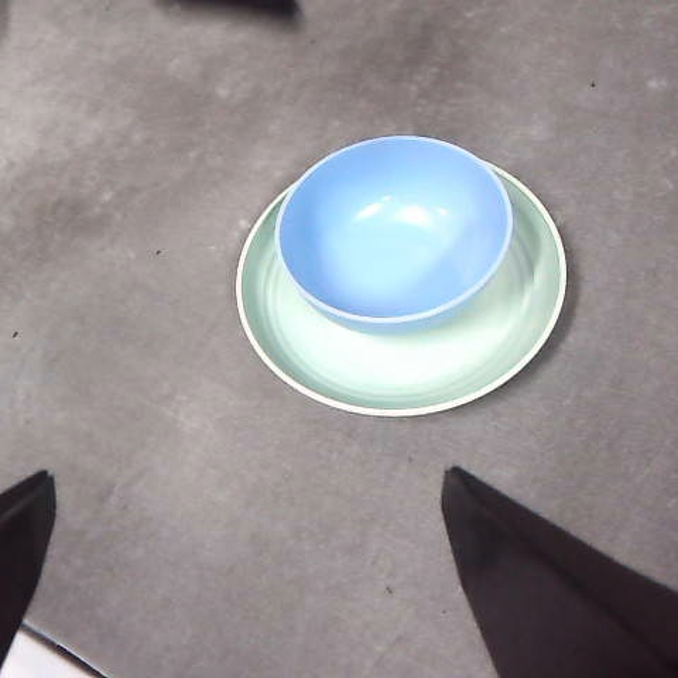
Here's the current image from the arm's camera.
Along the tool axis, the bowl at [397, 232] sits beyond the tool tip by 0.33 meters.
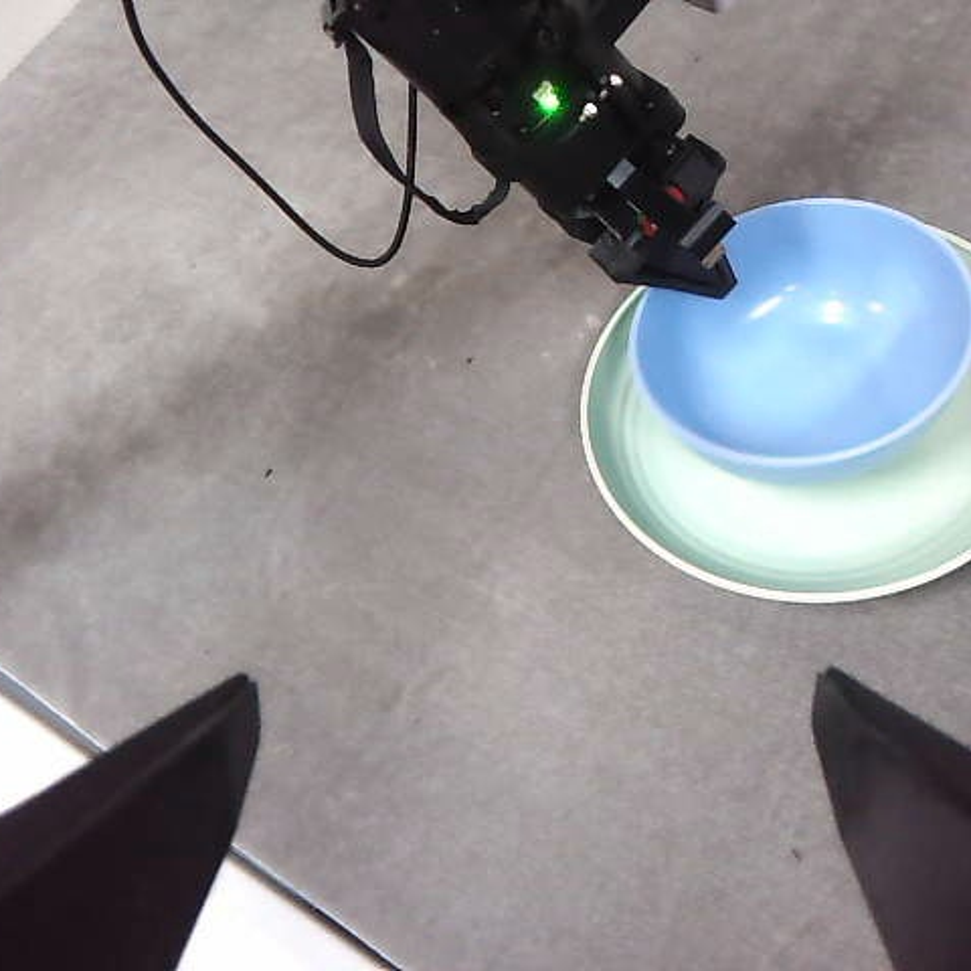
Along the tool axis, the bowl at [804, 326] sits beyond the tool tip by 0.33 meters.
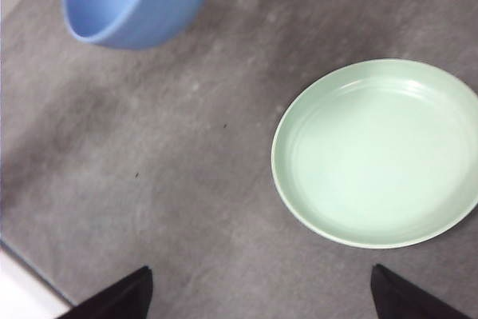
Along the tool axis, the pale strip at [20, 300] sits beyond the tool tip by 0.23 meters.
